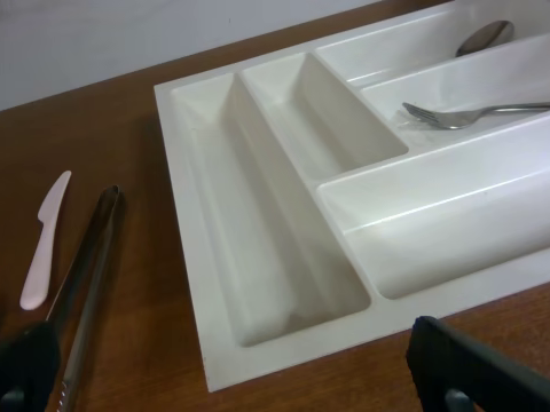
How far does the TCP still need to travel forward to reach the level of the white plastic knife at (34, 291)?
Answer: Around 6.4 inches forward.
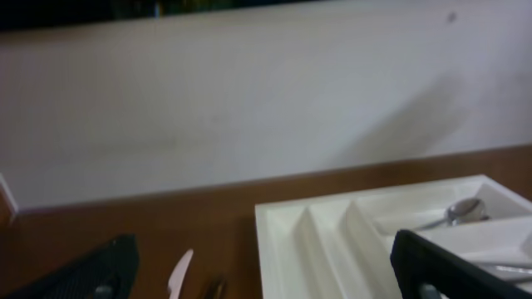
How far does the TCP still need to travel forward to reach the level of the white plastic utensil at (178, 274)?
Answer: Around 8.7 inches forward.
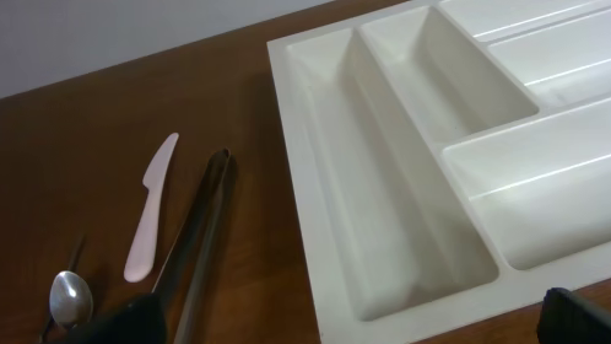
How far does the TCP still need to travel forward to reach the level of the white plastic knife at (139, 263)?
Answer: Around 6.3 inches forward.
